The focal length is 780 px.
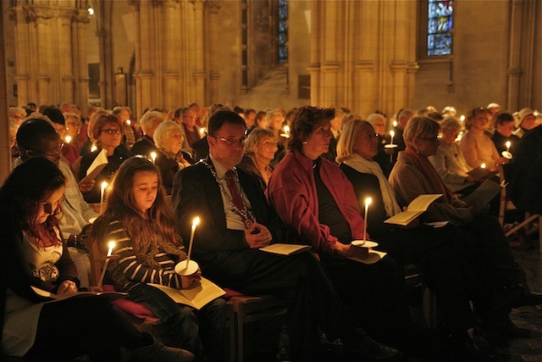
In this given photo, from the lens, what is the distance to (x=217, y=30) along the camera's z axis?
2138cm

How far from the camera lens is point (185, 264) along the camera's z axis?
4324 millimetres

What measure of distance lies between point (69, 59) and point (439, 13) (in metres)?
13.2

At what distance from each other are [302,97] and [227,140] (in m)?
18.0

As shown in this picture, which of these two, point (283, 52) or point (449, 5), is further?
point (283, 52)

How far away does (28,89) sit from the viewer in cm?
2723

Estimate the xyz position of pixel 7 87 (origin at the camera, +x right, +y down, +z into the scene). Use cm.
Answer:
(-180, -64, 532)

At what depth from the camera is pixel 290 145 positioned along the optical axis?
5699mm

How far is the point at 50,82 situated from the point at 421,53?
1312cm

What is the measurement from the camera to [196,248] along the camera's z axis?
16.4ft

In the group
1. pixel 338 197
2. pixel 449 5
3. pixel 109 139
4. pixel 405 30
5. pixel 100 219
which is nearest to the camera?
pixel 100 219

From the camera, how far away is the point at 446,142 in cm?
849

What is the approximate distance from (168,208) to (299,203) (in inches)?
41.2

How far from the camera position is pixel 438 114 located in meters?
11.7

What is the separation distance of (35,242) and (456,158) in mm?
5596

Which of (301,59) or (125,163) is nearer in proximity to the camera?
(125,163)

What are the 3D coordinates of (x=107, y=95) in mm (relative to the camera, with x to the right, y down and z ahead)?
(-6536, -3411, 31094)

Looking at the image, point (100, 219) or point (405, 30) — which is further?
point (405, 30)

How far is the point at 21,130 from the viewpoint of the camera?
5199 mm

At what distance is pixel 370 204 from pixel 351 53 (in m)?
8.63

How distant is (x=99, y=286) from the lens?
4.14m

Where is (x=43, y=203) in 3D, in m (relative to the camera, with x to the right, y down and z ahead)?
(-1.17, 0.11, 4.02)

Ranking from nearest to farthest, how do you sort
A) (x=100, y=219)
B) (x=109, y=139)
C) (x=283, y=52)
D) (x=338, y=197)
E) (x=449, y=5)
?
1. (x=100, y=219)
2. (x=338, y=197)
3. (x=109, y=139)
4. (x=449, y=5)
5. (x=283, y=52)
